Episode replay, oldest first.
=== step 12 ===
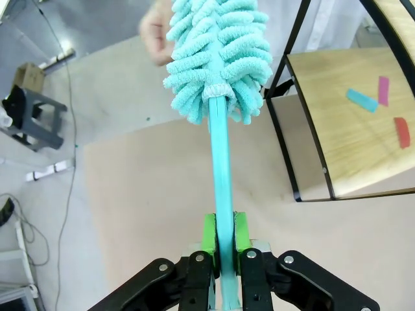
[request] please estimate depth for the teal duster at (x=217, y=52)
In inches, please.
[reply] 4.8 in
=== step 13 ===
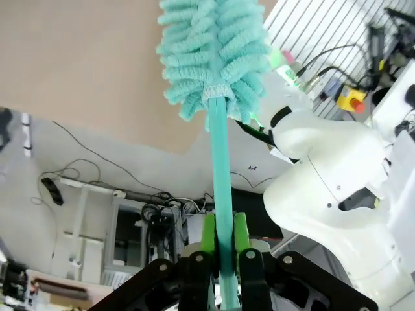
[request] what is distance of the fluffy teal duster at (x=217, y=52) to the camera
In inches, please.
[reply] 5.0 in
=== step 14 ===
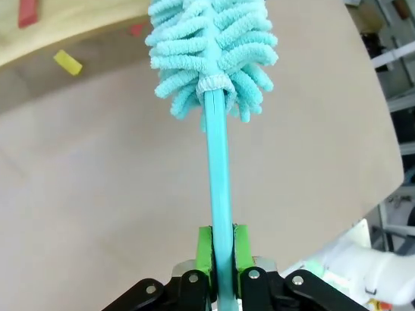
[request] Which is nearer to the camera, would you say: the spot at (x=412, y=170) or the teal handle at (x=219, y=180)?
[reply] The teal handle at (x=219, y=180)
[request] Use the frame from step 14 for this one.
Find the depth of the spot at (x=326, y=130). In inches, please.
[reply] 19.9 in
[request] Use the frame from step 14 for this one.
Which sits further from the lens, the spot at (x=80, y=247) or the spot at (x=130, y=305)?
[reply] The spot at (x=80, y=247)
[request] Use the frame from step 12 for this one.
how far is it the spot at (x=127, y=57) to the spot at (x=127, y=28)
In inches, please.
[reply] 11.4 in
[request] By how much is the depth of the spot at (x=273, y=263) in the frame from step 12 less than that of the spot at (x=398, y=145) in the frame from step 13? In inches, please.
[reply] 18.7 in
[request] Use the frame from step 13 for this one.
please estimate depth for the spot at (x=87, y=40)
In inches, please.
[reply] 14.0 in
